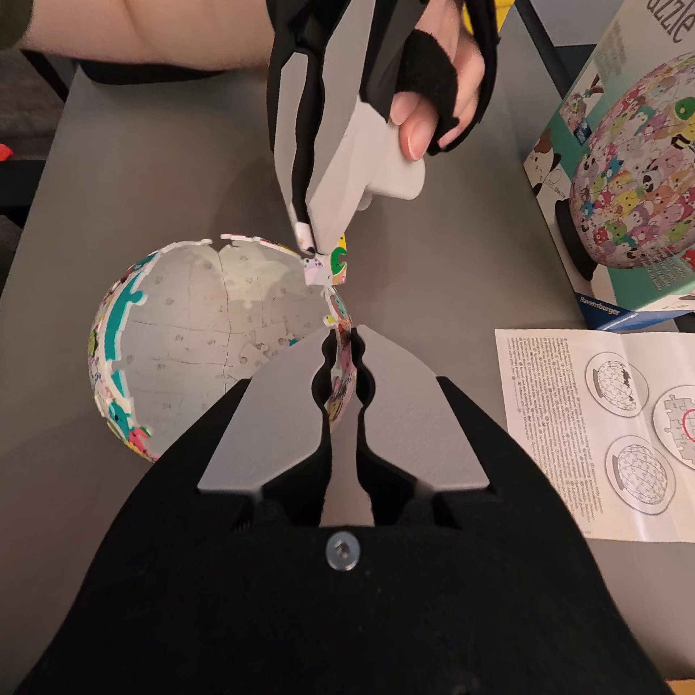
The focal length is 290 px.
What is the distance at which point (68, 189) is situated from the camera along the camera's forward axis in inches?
11.61

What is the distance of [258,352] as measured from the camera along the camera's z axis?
139 millimetres

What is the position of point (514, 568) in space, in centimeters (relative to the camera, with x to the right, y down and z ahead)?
(2.7, 3.6, 4.8)

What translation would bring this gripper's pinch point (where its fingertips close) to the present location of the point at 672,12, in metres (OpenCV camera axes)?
(0.190, -0.188, 0.024)

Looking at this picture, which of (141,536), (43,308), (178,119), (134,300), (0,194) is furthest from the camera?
(0,194)

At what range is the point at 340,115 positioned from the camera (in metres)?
0.110

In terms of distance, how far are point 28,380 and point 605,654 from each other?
345 mm

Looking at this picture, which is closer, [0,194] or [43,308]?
[43,308]

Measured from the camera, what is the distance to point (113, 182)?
29.8 centimetres

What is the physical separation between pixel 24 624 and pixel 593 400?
0.411 meters

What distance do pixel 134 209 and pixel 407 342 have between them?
294 millimetres

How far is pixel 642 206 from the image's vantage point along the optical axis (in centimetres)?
19.5

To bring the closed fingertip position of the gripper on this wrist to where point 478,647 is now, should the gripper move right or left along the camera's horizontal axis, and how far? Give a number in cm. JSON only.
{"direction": "right", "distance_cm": 1.9}

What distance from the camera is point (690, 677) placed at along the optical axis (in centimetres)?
17.2

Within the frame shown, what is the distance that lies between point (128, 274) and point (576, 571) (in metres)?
0.159

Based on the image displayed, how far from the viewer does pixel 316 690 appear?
3.7cm

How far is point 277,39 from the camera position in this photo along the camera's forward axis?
0.481 feet

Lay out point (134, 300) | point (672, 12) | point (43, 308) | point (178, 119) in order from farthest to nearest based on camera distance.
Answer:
point (178, 119) → point (43, 308) → point (672, 12) → point (134, 300)

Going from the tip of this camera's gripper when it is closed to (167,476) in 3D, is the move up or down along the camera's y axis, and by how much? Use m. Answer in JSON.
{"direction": "down", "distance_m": 0.036}

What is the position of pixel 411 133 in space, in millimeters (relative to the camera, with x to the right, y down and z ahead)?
(28, -93, 127)

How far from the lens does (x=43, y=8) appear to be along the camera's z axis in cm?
23.3

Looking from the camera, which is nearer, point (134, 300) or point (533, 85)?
point (134, 300)

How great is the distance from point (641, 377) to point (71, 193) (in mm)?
543

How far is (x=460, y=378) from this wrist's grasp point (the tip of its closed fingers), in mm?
130

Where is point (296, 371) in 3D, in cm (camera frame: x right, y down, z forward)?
(-1.7, 0.8, 9.9)

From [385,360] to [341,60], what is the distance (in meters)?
0.115

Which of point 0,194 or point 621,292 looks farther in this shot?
point 0,194
